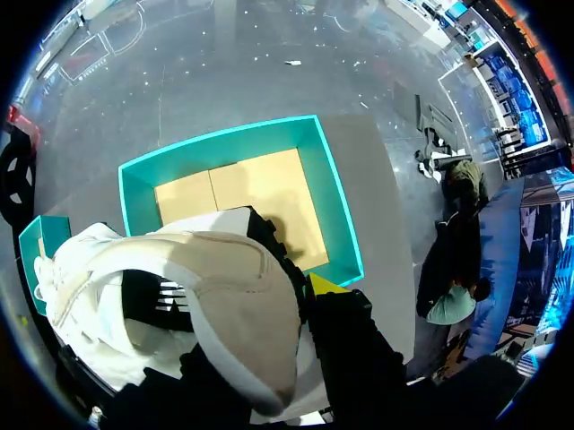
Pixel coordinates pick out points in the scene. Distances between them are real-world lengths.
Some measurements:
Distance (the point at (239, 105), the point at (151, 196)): 1.12 metres
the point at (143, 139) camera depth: 1.04 metres
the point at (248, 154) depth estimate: 0.38 metres
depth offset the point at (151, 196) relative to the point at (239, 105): -0.87 metres
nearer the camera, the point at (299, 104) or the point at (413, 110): the point at (299, 104)
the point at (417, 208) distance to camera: 1.46 metres
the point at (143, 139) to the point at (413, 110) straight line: 2.64 metres
